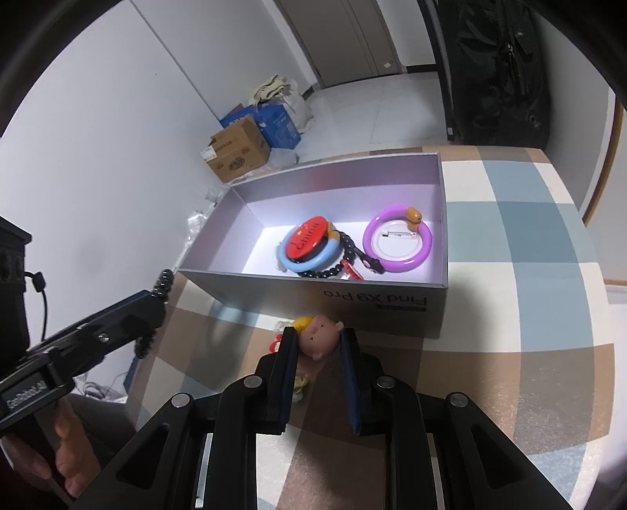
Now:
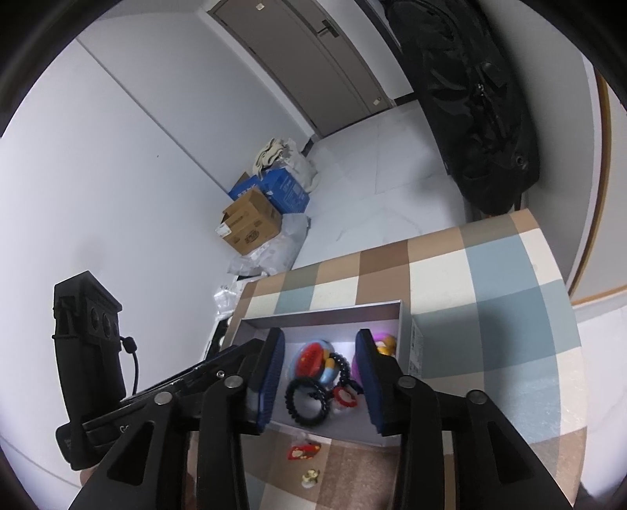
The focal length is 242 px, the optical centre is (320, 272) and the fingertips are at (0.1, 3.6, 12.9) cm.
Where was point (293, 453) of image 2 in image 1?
[275, 347]
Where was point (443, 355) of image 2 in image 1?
[463, 241]
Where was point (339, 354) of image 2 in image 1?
[343, 233]
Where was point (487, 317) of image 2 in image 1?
[507, 214]
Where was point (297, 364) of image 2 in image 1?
[291, 239]
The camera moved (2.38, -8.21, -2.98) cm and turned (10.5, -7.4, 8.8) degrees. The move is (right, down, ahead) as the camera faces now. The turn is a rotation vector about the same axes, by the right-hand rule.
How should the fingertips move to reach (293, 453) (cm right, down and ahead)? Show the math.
Match in image 1: (275, 347)
Lens distortion: too large to triangulate
Depth ~ 16.7 cm
Right of the camera ~ -2.3 cm
Down from the camera ~ 15.8 cm
From the fingertips = (right, down, depth) - fingertips = (-2.3, 15.8, 16.7) - (0.1, 3.6, 12.9) = (-2.4, 12.2, 3.8) cm
Between the fingers? no
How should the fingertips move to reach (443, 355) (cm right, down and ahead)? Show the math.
Match in image 1: (463, 241)
Lens distortion: too large to triangulate
Depth ~ 17.2 cm
Right of the camera ~ 10.2 cm
Down from the camera ~ 6.8 cm
From the fingertips = (right, down, depth) - fingertips = (10.2, 6.8, 17.2) - (0.1, 3.6, 12.9) = (10.1, 3.2, 4.3) cm
Between the fingers? no
